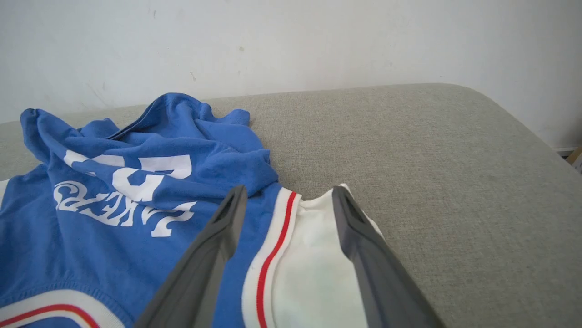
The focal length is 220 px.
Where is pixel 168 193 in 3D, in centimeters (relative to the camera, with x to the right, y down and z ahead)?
(-10.5, 2.7, 19.6)

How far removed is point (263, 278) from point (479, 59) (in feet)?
1.929

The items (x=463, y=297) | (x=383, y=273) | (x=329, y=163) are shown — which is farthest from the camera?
(x=329, y=163)

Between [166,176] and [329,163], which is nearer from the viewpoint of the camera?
[166,176]

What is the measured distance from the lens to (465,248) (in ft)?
0.572

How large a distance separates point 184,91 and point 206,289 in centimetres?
56.1

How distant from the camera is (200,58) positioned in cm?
47.9

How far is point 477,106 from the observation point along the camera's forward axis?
0.328 metres

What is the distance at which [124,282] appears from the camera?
0.167m

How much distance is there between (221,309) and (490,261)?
0.201 metres

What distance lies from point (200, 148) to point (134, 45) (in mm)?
395

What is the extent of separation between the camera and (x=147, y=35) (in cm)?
45.1

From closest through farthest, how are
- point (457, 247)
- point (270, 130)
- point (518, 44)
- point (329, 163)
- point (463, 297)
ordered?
point (463, 297), point (457, 247), point (329, 163), point (270, 130), point (518, 44)

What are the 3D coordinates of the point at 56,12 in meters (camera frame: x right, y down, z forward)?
(-0.463, -0.298, 0.419)

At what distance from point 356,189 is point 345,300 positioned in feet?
0.330

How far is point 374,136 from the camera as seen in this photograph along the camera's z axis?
27.9cm

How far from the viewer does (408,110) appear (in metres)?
0.322

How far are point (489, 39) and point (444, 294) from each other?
0.517 meters

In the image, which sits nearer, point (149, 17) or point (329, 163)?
point (329, 163)

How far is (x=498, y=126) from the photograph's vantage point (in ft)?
0.951

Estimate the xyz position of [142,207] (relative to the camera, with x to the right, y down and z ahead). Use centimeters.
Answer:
(-13.4, 4.1, 20.3)

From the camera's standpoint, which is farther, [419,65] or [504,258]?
[419,65]

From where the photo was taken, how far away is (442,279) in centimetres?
16.0
